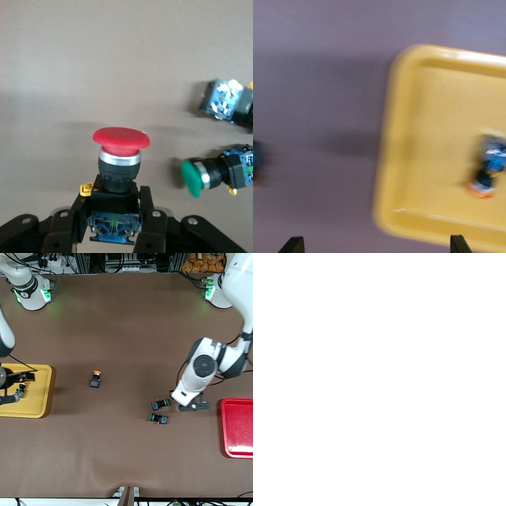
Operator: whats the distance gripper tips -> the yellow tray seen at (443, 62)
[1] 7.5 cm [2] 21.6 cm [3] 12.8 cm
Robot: 2
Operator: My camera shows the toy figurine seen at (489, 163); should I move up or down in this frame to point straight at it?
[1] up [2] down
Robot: 1
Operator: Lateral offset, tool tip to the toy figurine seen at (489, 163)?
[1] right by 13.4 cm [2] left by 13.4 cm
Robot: 1
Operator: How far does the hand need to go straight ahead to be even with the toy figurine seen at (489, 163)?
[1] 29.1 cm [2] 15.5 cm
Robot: 2
